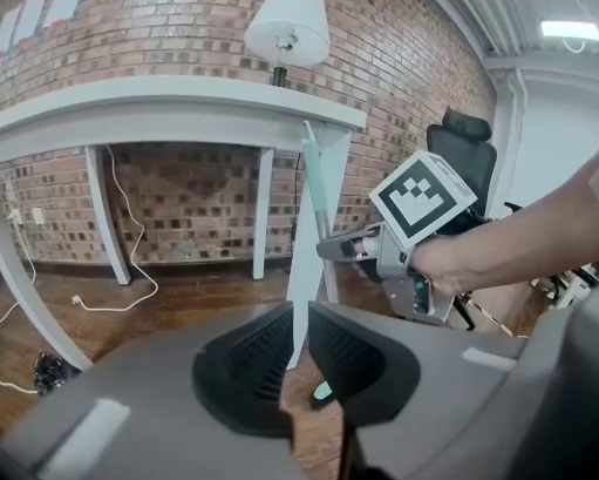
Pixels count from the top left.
The distance from the camera to the spot at pixel (x=417, y=234) is 13.4 centimeters.
In the real scene, the spot at pixel (x=417, y=234) and the spot at pixel (x=235, y=132) are separated by 23.8 centimeters, point to point.
The spot at pixel (x=426, y=242) and the spot at pixel (x=141, y=251) sit about 108.2 centimeters from each other.
When the spot at pixel (x=426, y=242) and the spot at pixel (x=205, y=251) are compared by camera distance, the farther is the spot at pixel (x=205, y=251).
The range from the camera to the spot at pixel (x=375, y=85) is 72.5 centimeters.
In this photo, of the spot at pixel (x=141, y=251) and the spot at pixel (x=235, y=132), the more distant one is the spot at pixel (x=141, y=251).
The estimated distance from the spot at pixel (x=205, y=251) to the spot at pixel (x=324, y=66) is 111.3 centimeters.
